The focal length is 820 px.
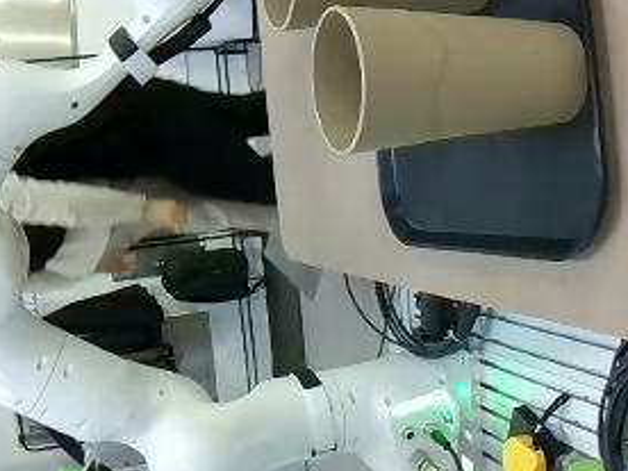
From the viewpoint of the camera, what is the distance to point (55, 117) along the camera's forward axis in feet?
2.854

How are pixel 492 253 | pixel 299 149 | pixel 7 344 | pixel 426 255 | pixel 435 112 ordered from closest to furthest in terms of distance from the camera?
pixel 435 112 → pixel 492 253 → pixel 426 255 → pixel 7 344 → pixel 299 149

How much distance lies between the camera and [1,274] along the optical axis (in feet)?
2.859

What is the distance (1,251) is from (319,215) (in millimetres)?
384

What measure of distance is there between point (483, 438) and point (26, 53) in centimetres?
368.2

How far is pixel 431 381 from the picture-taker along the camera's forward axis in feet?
3.282

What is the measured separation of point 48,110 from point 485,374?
0.580 meters

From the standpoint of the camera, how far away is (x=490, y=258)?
0.636 metres

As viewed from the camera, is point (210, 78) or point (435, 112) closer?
point (435, 112)

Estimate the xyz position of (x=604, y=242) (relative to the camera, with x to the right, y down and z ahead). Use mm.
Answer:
(184, 4, 502)

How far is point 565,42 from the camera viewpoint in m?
0.489

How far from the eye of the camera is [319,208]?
1013 mm

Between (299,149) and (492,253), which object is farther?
(299,149)

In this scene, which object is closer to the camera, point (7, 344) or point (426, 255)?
point (426, 255)

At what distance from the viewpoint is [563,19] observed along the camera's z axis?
50.7 centimetres

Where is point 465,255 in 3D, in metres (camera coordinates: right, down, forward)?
(0.124, 0.016, 0.670)

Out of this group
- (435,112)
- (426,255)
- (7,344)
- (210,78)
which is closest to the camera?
(435,112)

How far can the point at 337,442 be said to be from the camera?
3.297 feet

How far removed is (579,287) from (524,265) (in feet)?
0.216

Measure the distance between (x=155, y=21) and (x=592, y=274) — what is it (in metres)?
0.541

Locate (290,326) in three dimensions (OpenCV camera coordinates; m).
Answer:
(-0.124, 0.472, 4.270)

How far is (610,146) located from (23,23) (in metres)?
4.038

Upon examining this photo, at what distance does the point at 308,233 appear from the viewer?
3.487 feet
